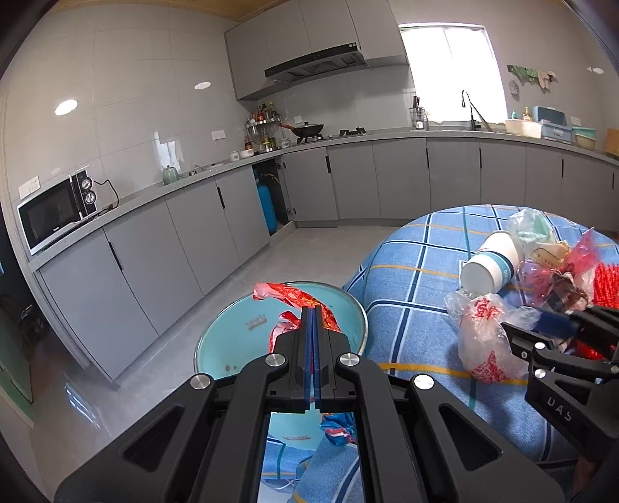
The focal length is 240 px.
| red foil wrapper visible | True. |
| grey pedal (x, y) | Not found. |
| the light-blue bin at pixel (217, 336) observed depth (inches) | 12.4 |
